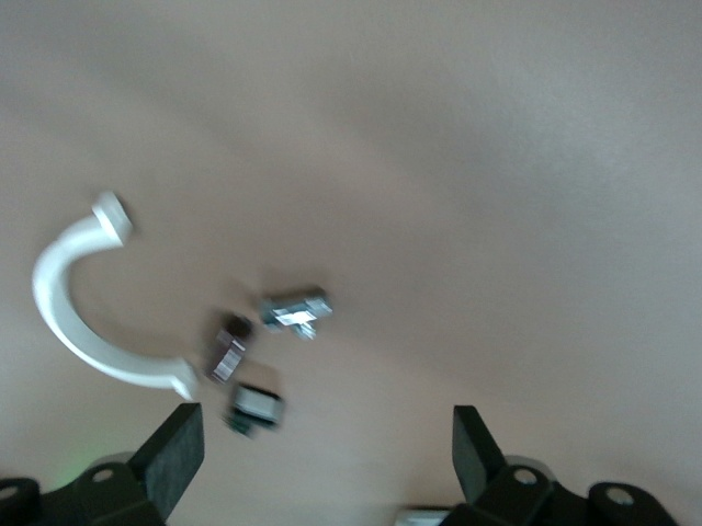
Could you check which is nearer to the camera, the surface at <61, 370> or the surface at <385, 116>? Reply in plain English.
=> Closer: the surface at <385, 116>
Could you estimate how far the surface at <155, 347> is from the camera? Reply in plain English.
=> Maybe 40.2 cm.
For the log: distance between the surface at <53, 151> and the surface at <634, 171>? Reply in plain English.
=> Roughly 43.1 cm in a straight line.
